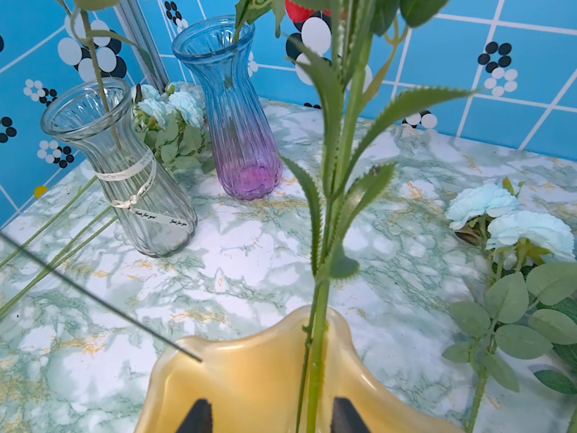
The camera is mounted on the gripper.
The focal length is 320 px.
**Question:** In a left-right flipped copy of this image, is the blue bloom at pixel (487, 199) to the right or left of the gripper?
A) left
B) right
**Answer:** A

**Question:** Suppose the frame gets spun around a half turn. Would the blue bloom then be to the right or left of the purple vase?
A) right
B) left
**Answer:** B

